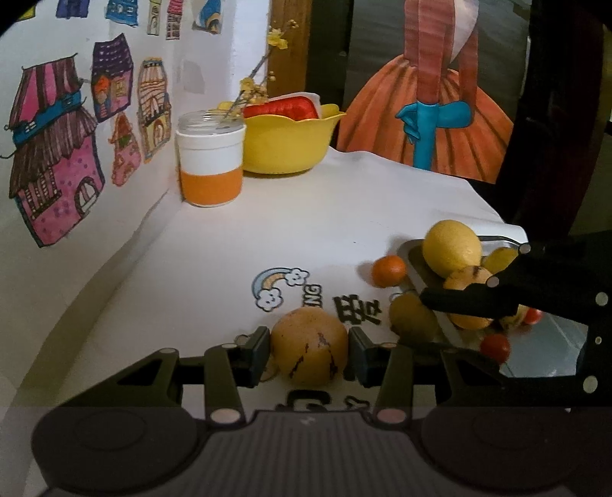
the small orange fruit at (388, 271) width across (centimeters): 3
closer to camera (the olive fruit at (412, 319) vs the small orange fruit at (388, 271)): olive fruit
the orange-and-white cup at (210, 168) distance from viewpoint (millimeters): 285
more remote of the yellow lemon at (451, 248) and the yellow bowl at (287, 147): yellow bowl
